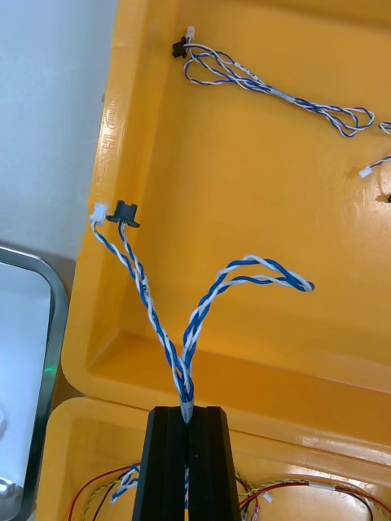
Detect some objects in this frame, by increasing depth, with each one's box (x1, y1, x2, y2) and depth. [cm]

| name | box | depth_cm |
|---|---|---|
| yellow plastic tray | [63, 0, 391, 463] | 24.8 |
| yellow plastic tray | [37, 398, 391, 521] | 27.7 |
| red black wire | [239, 482, 391, 521] | 28.5 |
| silver metal tray | [0, 247, 68, 521] | 28.8 |
| red black wire | [68, 462, 140, 521] | 29.6 |

